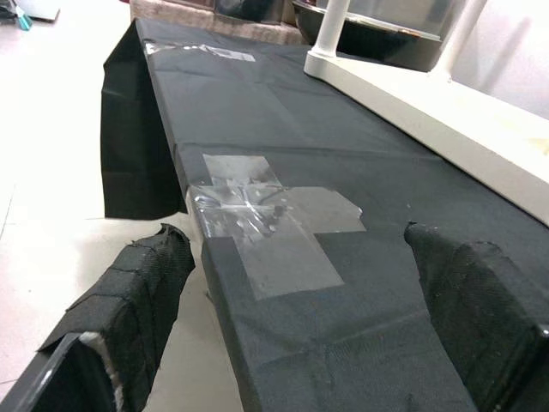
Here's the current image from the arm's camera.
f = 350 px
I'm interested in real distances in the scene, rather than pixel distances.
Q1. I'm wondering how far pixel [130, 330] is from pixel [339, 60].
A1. 64.4 cm.

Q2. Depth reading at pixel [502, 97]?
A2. 86.2 cm.

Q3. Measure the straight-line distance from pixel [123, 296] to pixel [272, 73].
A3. 55.2 cm.

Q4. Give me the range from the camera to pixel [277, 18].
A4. 117.0 cm.

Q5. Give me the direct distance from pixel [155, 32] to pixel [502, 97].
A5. 80.8 cm.

